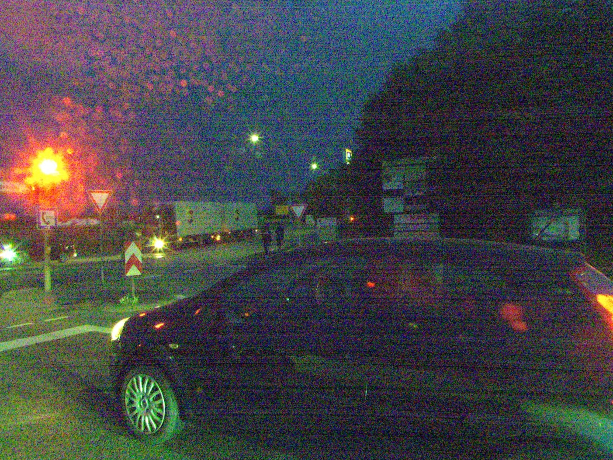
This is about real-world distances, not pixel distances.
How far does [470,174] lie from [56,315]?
21.2m

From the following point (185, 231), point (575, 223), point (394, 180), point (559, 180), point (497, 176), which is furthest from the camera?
point (185, 231)

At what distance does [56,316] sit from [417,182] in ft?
69.6

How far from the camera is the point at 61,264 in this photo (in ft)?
71.9

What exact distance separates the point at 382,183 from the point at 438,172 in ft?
16.4

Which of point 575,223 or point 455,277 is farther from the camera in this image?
point 575,223

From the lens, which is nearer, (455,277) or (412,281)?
(455,277)

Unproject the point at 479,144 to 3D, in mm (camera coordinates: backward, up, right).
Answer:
(-21741, 3949, 8295)

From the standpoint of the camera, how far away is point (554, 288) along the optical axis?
82.1 inches

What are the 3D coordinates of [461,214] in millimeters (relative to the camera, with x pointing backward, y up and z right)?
(-26065, 831, 8945)

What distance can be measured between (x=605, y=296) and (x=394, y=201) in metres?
24.3

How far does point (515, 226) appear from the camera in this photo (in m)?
23.1

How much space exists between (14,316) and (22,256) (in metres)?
17.4

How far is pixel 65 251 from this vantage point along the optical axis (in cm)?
2451

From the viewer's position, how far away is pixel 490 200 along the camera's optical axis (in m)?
20.6

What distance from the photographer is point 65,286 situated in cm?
1189

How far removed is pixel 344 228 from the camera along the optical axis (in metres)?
49.4

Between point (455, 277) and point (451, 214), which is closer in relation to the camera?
point (455, 277)

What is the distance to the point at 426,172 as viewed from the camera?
25.3m

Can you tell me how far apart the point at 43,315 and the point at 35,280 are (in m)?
8.01

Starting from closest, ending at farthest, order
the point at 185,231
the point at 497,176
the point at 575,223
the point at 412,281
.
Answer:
the point at 412,281 → the point at 575,223 → the point at 497,176 → the point at 185,231

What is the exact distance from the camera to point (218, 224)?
40.8m

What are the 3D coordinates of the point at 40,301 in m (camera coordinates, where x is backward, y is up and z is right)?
(-9.76, -1.65, -6.42)
